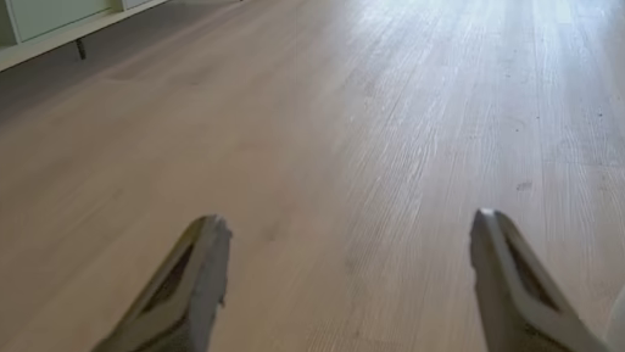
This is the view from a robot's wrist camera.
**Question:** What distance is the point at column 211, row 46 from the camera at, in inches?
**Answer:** 77.9 in.

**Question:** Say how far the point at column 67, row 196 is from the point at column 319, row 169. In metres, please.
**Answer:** 0.490 m.

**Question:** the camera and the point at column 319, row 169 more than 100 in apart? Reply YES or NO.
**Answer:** NO.

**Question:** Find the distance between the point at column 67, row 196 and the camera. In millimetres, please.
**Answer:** 1195 mm.

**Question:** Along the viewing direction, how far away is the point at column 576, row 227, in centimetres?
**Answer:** 99.5 cm.

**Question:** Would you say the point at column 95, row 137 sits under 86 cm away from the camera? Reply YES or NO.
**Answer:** NO.

